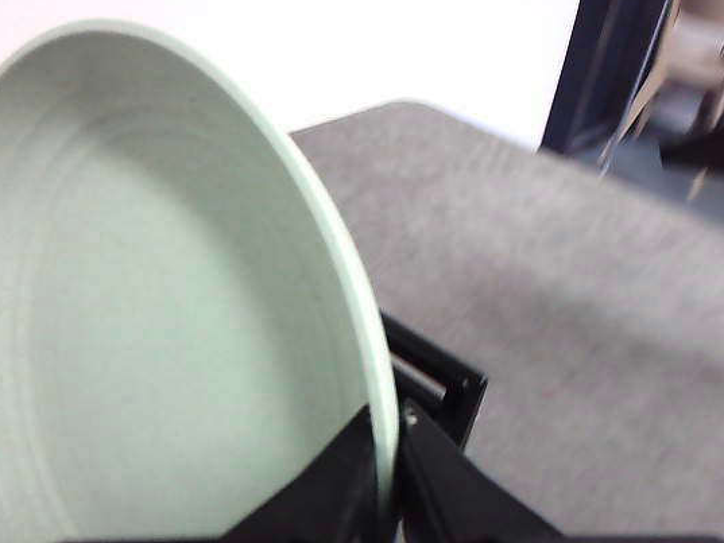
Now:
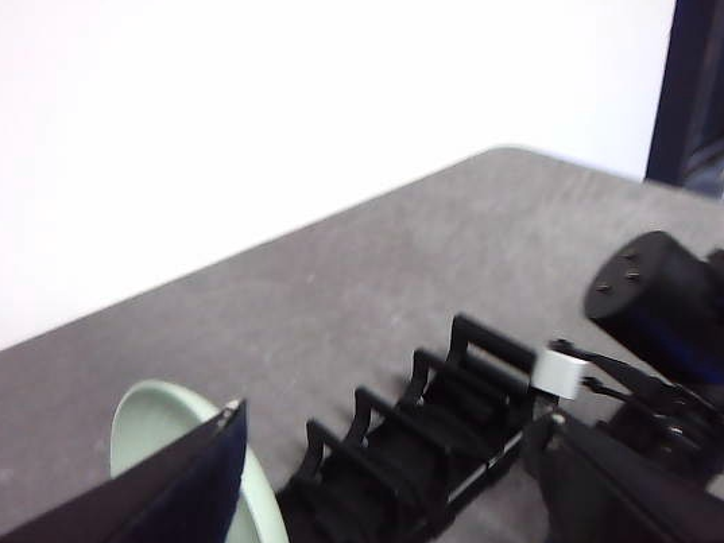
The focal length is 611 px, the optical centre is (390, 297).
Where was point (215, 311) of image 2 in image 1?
hidden
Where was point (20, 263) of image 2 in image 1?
out of view
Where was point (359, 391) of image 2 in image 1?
hidden
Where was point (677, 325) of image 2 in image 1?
moved
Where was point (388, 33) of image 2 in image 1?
out of view
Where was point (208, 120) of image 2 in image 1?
[37, 18]
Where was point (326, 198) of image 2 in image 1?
hidden
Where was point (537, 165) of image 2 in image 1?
[443, 126]
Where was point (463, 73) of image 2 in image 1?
[370, 9]
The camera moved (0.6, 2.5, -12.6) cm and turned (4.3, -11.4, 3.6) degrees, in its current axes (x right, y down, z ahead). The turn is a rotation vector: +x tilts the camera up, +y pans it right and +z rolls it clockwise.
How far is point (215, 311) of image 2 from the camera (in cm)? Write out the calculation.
Match in image 1: hidden, so can't triangulate
Depth ~ 77.2 cm
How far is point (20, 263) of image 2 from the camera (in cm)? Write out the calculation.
Match in image 1: out of view, so can't triangulate
Depth ~ 70.3 cm
